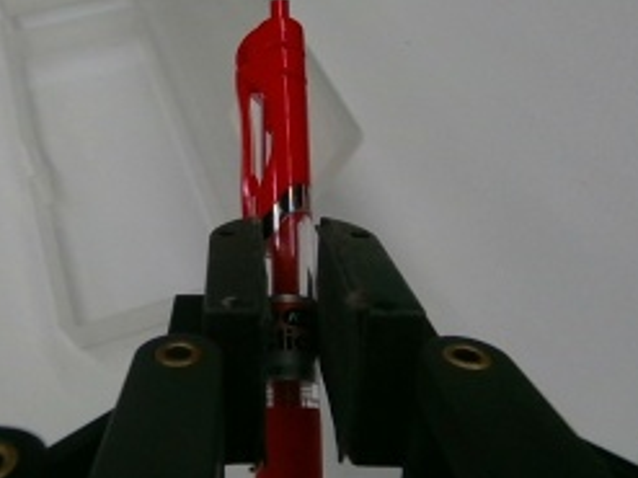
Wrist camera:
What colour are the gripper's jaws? Black or very dark green
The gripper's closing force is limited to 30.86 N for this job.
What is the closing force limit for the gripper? The gripper's closing force is limited to 30.86 N.
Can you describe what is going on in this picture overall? A dark gripper with two jaws is positioned around a red pen that has a clip and a push button. Behind it, a translucent plastic container rests on a pale, plain surface.
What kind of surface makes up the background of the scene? A plain, whitish surface
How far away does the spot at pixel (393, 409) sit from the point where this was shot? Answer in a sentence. From the viewpoint of this photo, the spot at pixel (393, 409) is 0.072 m away.
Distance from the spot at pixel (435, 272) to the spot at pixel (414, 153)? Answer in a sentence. The distance from the spot at pixel (414, 153) to the spot at pixel (435, 272) is 0.062 m.
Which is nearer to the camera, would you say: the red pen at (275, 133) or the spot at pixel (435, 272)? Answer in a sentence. Comparing the red pen at (275, 133) with the spot at pixel (435, 272), the nearer to the camera is the red pen at (275, 133).
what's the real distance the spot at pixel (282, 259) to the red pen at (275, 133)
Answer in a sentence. From the spot at pixel (282, 259) to the red pen at (275, 133) it is 0.023 m.
